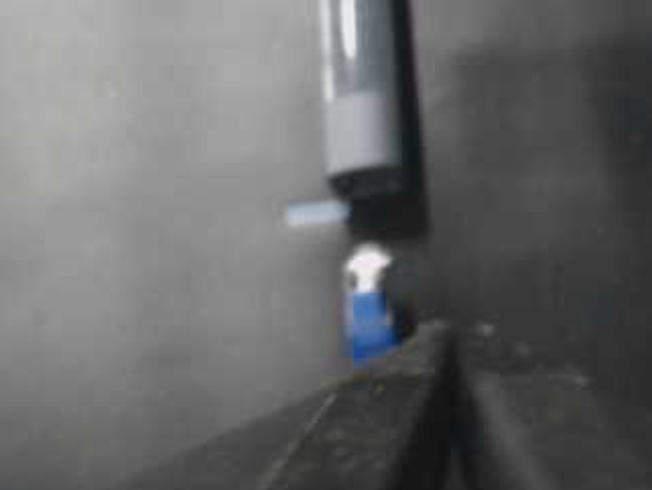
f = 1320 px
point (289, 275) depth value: 14.8 in.
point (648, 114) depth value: 15.0 in.
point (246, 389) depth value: 14.4 in.
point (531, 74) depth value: 15.4 in.
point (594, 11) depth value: 15.7 in.
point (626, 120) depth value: 15.0 in.
